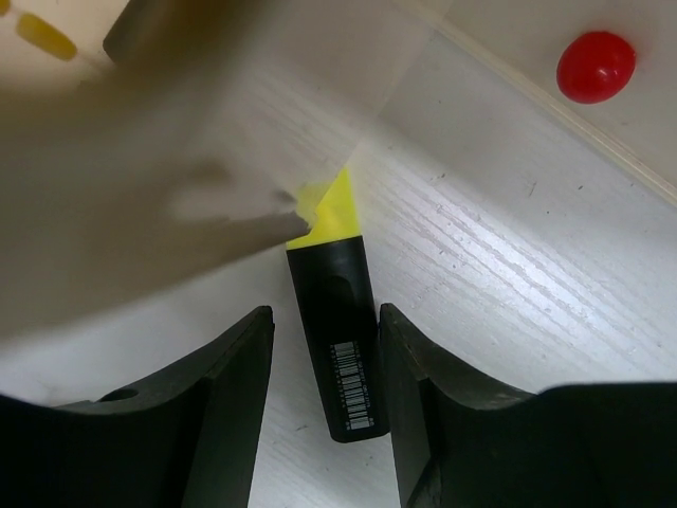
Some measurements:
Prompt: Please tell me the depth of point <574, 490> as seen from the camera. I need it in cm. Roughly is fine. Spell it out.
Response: Three centimetres.

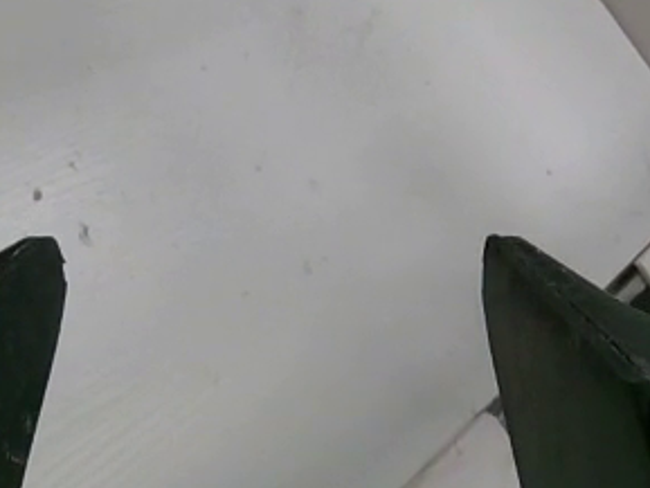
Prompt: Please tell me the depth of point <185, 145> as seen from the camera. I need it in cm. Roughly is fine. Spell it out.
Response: Forty-five centimetres.

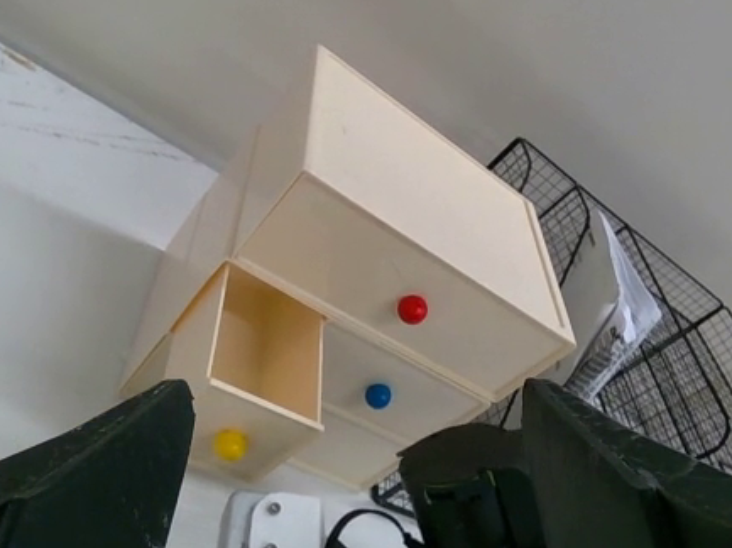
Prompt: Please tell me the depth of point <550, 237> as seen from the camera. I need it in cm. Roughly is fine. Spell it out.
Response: Seventy-nine centimetres.

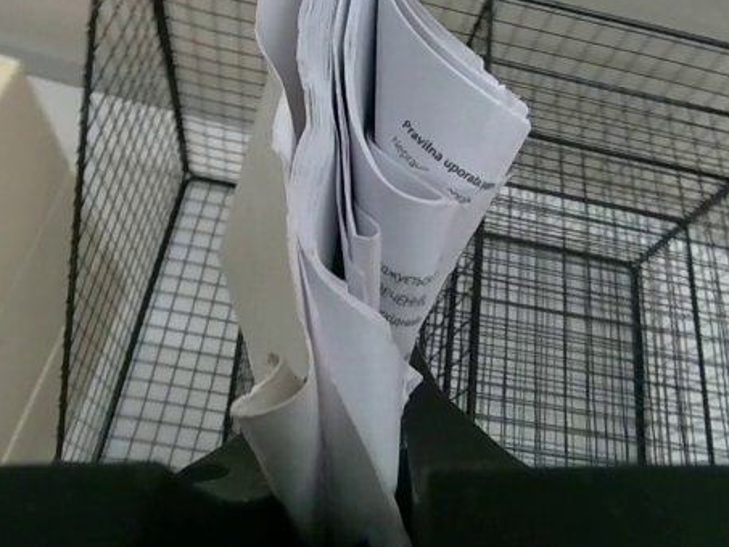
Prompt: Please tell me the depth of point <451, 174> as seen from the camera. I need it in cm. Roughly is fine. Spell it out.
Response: Nine centimetres.

